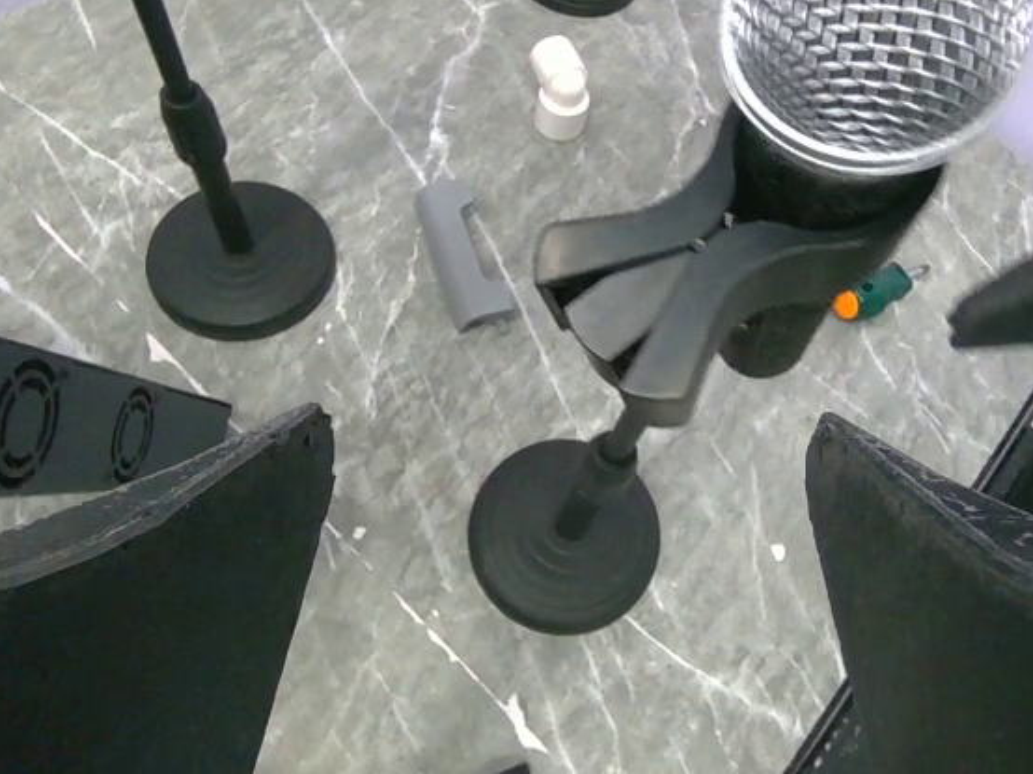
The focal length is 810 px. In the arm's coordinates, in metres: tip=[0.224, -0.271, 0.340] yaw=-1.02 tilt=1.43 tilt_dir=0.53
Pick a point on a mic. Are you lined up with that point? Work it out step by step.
Mic: pixel (875, 17)
Where the gripper would land if it went straight down: (470, 674)
Gap right in the picture: about 0.037 m
Gap up in the picture: about 0.047 m
Picture right, in the arm's axes = (cos(yaw), sin(yaw)) = (cos(-1.02), sin(-1.02)) = (0.523, -0.852)
Picture up, in the arm's axes = (-sin(yaw), cos(yaw)) = (0.852, 0.523)
Move = gap right * picture right + gap up * picture up = 0.037 * (0.523, -0.852) + 0.047 * (0.852, 0.523) = (0.059, -0.007) m
Goal = tip + move = (0.224, -0.271) + (0.059, -0.007) = (0.283, -0.278) m
Distance to move = sqrt(0.059^2 + (-0.007)^2) = 0.059 m
Lined up (within 0.02 m)? 0.059 >= 0.02, so no
